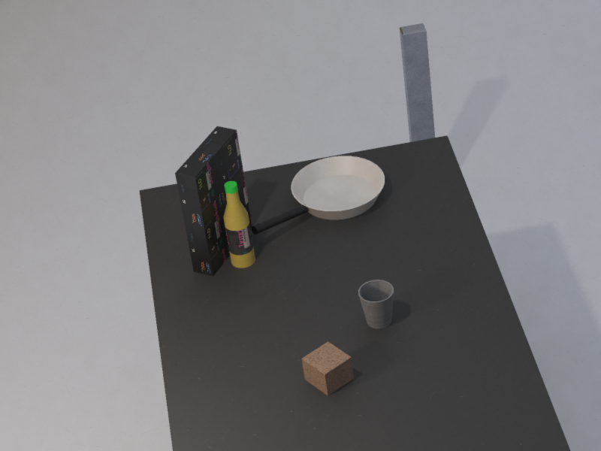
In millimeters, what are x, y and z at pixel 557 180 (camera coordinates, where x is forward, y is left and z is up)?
(5668, -818, 142)

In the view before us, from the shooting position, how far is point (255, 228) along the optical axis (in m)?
4.37

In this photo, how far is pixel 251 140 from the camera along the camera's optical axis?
6.05 m

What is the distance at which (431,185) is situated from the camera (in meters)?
4.55

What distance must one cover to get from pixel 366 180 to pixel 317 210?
0.692ft

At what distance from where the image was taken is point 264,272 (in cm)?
434.5

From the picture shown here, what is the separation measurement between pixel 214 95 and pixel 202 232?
207.9 cm

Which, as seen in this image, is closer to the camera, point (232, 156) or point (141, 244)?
point (232, 156)

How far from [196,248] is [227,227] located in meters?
0.09

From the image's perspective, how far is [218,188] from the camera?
14.089ft

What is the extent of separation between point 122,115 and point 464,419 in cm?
272.7

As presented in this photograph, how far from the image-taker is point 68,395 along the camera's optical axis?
201.23 inches

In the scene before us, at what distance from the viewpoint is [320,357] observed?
156.40 inches

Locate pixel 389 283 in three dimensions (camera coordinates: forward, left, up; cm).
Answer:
(411.3, -20.5, -13.4)

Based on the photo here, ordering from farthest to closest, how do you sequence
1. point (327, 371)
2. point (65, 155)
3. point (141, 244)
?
point (65, 155)
point (141, 244)
point (327, 371)

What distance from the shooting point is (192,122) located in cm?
618.2

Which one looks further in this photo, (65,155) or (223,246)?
(65,155)
